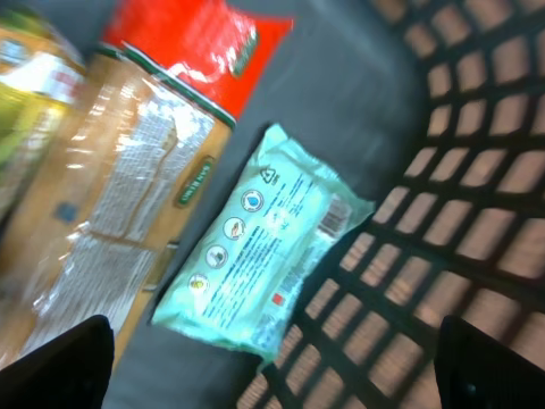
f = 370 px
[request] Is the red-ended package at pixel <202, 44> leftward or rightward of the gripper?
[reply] left
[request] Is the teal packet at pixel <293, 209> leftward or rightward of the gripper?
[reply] right
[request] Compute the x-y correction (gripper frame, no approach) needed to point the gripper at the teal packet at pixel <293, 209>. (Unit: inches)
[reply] 0.6 inches right / 1.1 inches down
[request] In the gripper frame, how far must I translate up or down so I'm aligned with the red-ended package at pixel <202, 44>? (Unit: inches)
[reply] 2.5 inches up
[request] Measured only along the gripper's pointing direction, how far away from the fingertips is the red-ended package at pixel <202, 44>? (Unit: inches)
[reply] 5.0 inches
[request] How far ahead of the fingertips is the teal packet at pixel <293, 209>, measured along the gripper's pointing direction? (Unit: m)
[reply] 0.127 meters
